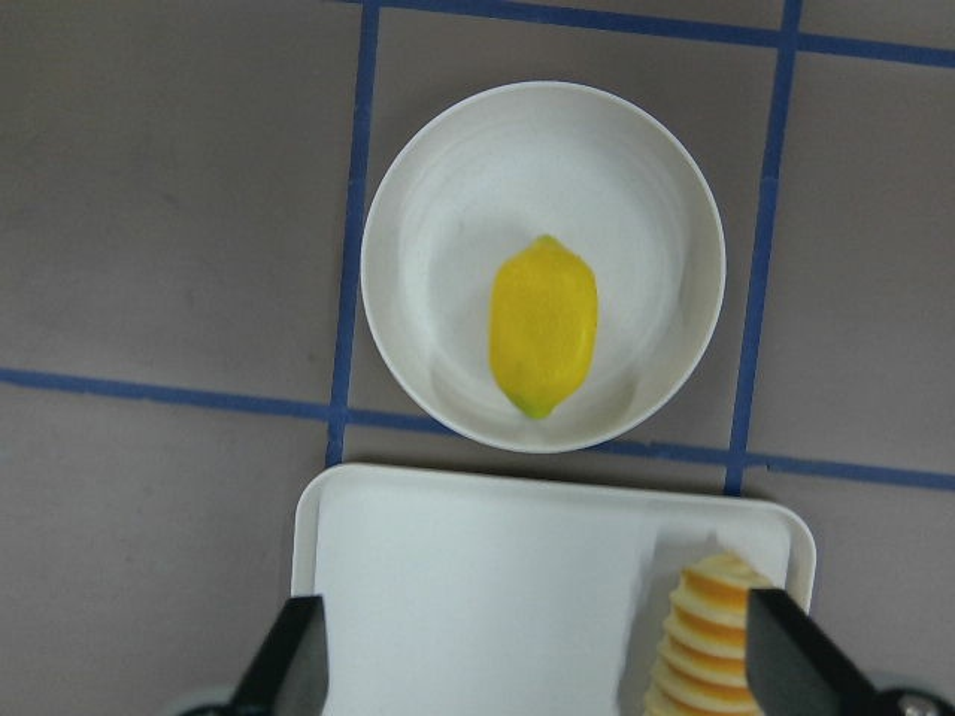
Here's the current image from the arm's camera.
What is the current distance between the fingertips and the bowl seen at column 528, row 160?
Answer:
28.7 cm
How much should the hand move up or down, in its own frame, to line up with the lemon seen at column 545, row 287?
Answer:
up: 7.2 cm
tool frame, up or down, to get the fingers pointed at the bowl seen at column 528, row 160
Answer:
up
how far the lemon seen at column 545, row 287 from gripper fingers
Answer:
21.3 cm
